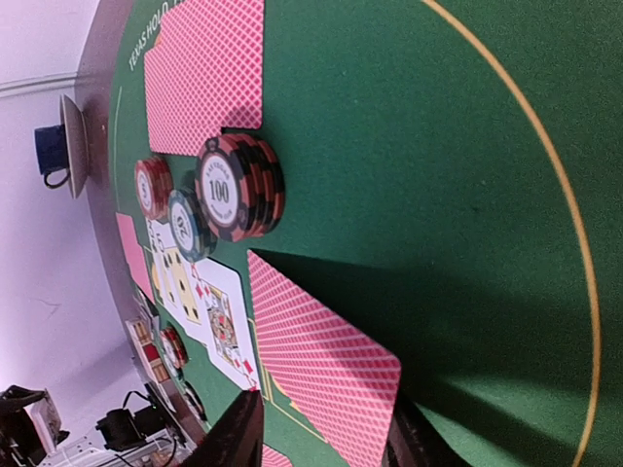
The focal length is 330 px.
Input: Check whether the distance from the camera to the face-down card @ (321, 355) is below 50 mm. Answer yes or no.
Output: no
Input: How much more remote from the camera is the point at (238, 321) than the point at (341, 38)?
Output: 87 mm
Input: Compare the depth of the point at (479, 435) and the point at (251, 337); which is closer to the camera?
Output: the point at (479, 435)
Input: does the point at (48, 167) exceed 200 mm in distance from the camera
Answer yes or no.
Output: yes
Input: Estimate how far from the lens the point at (151, 246) is.
Output: 252 mm
